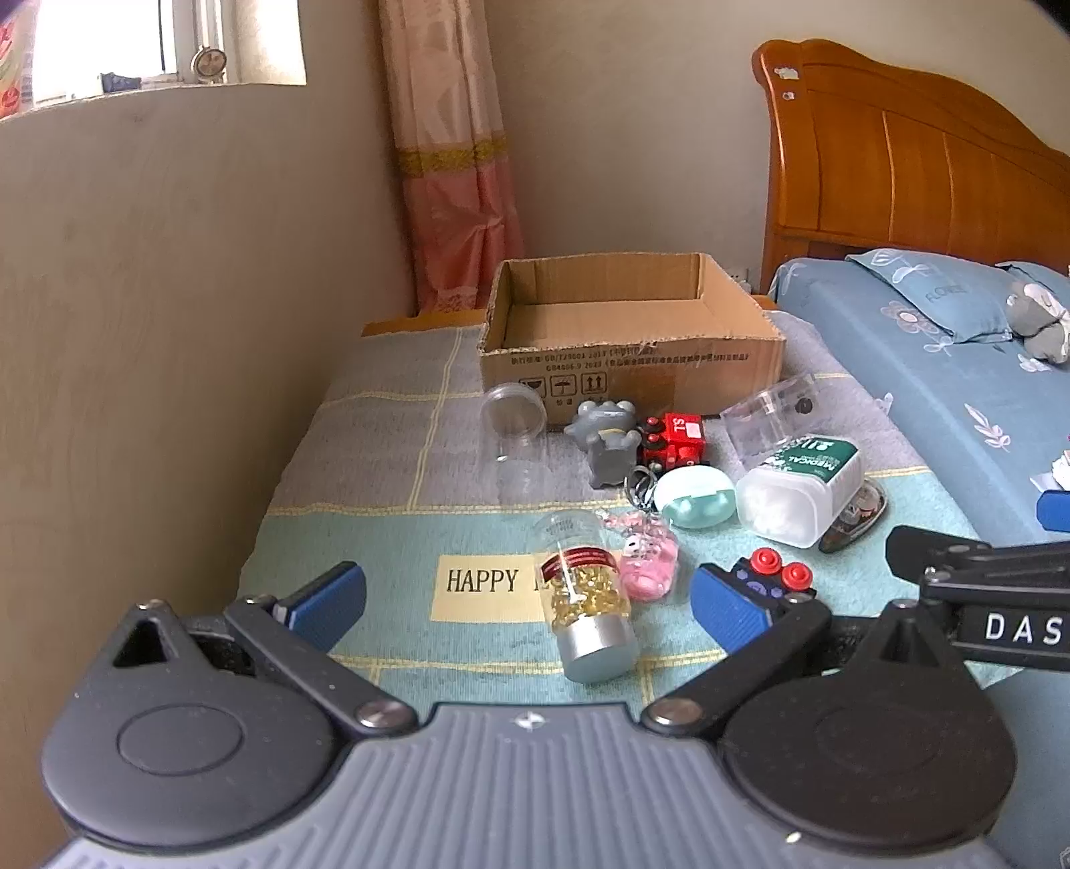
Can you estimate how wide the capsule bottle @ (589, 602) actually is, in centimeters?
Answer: Looks like 4.5 centimeters.
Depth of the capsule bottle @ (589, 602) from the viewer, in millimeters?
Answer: Somewhere near 245 millimeters.
